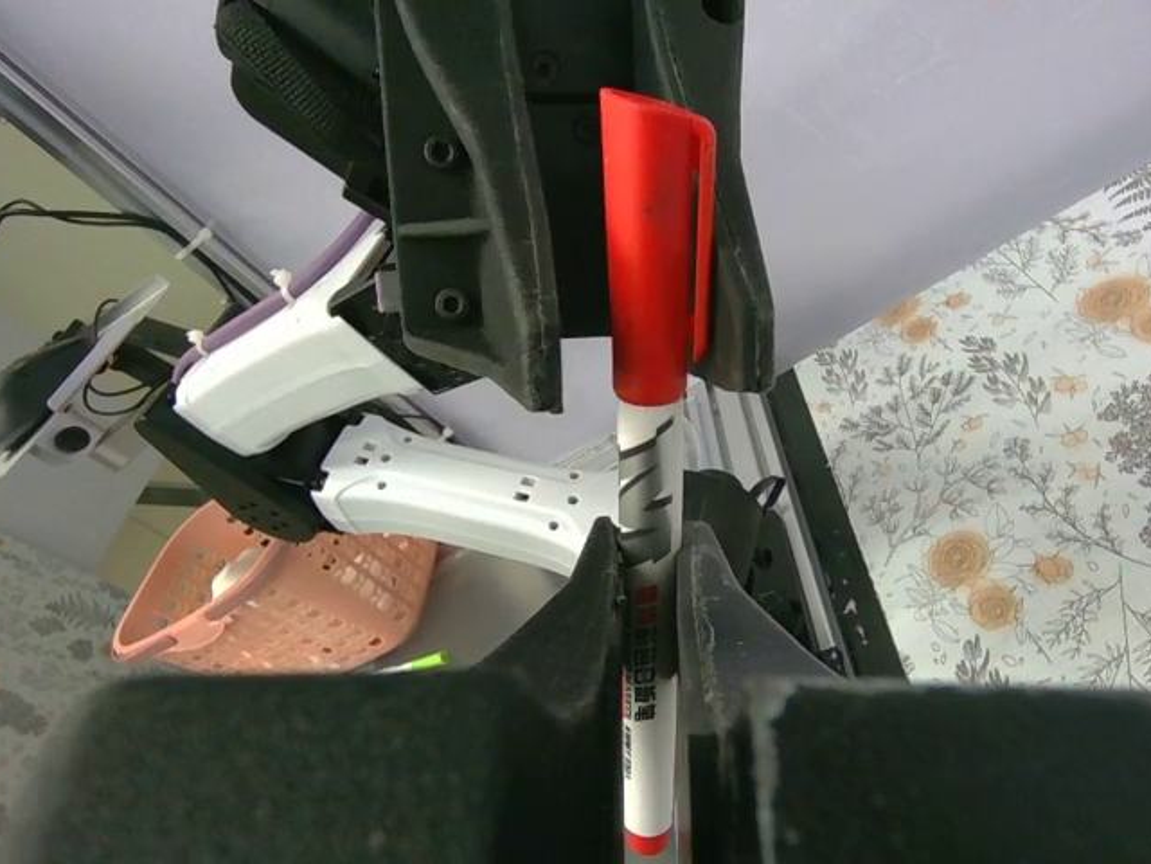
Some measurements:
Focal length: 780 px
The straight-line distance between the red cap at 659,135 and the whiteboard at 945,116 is 597 mm.
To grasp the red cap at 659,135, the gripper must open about 14 mm.
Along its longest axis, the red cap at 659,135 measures 42 mm.
